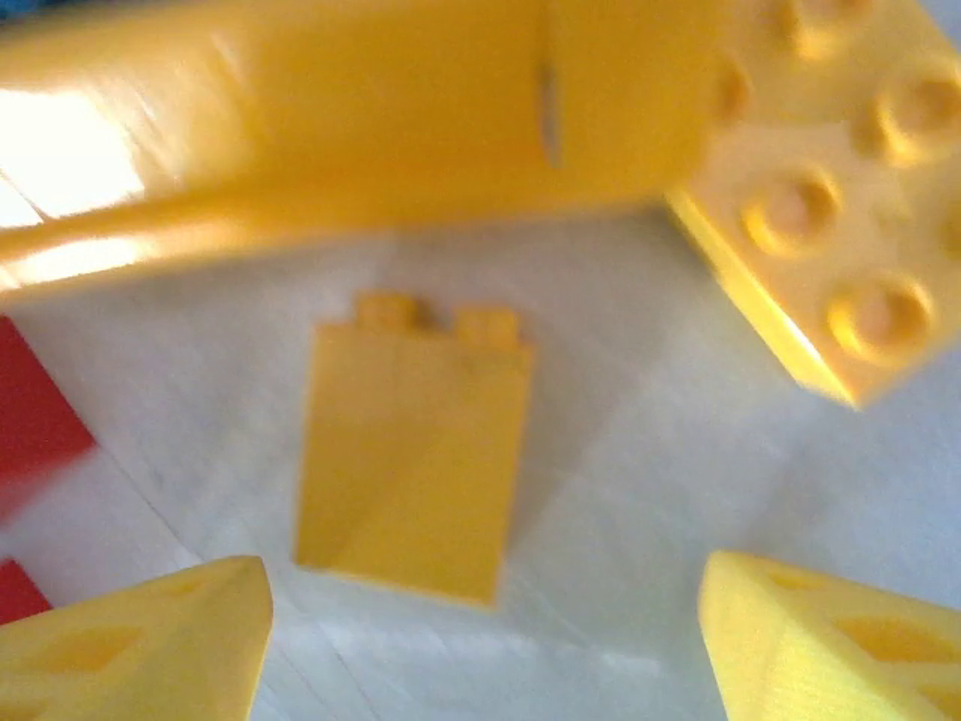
Based on this photo, does the end effector appear right of the studded yellow brick at column 819, row 196? Return a boolean.

False

To back off from the orange bin at column 301, row 120, should the gripper slide right or left?

Right

